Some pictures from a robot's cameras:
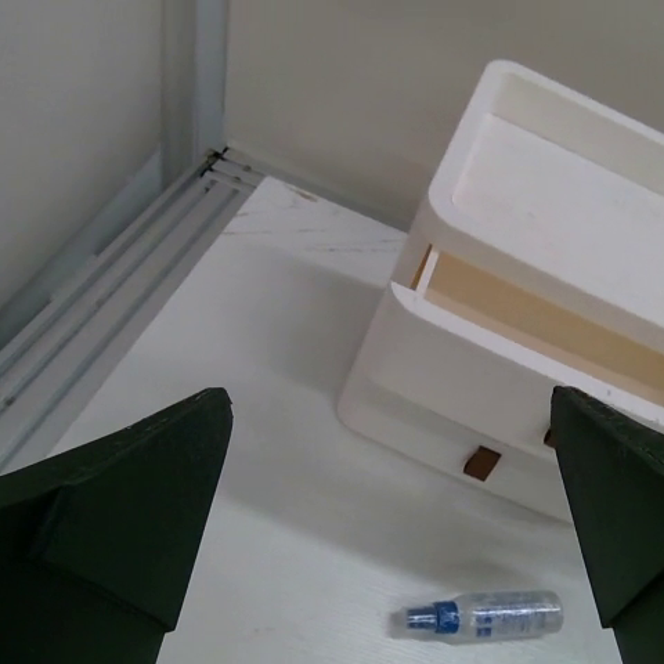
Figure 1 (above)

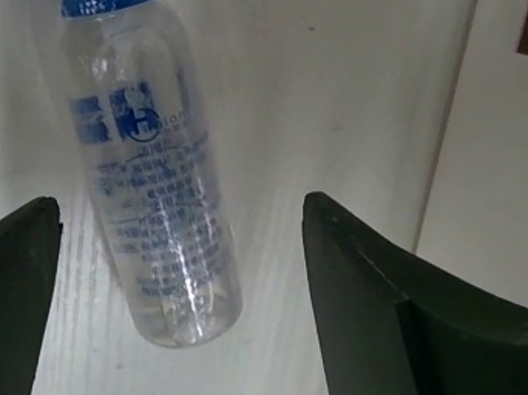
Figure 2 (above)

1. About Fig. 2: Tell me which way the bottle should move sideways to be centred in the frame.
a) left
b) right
b
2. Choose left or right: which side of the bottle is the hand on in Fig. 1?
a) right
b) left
b
